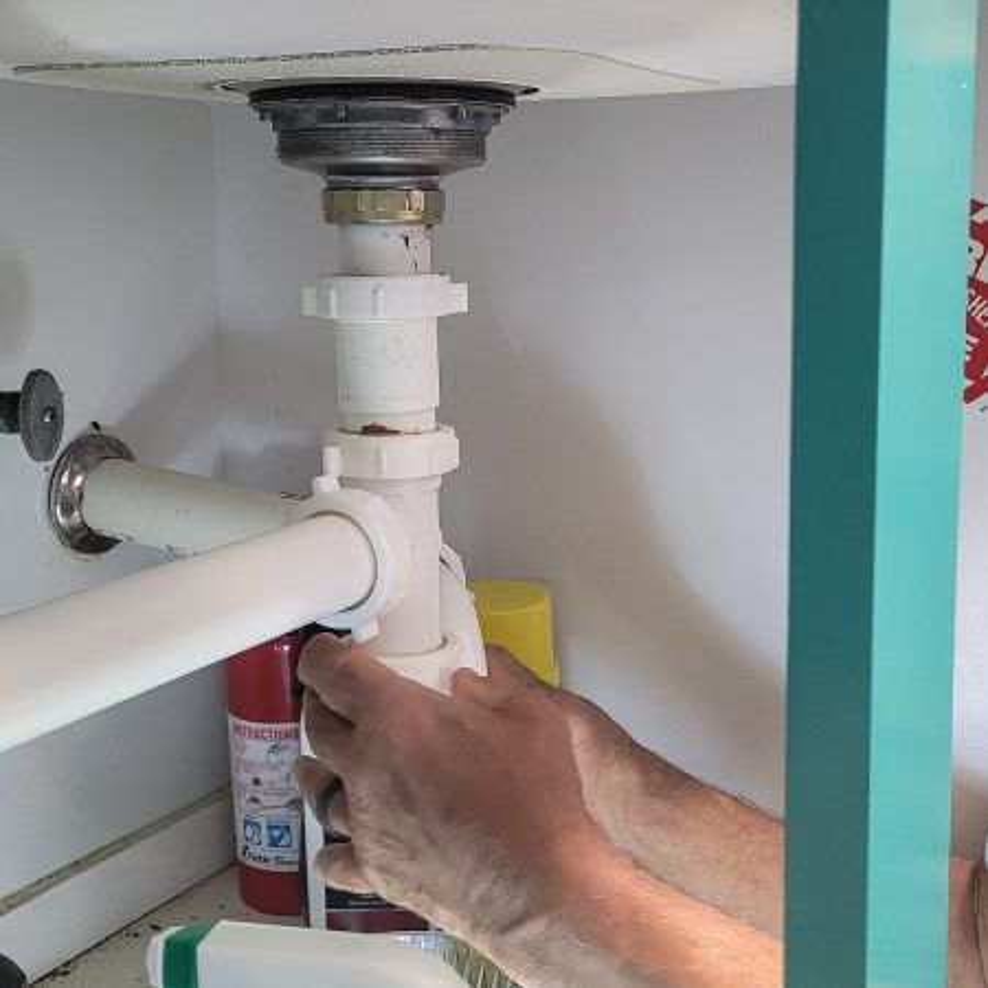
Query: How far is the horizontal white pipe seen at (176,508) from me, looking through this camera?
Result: 4 feet
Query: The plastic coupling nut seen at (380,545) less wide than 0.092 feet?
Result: no
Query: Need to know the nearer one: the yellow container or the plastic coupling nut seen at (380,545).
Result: the plastic coupling nut
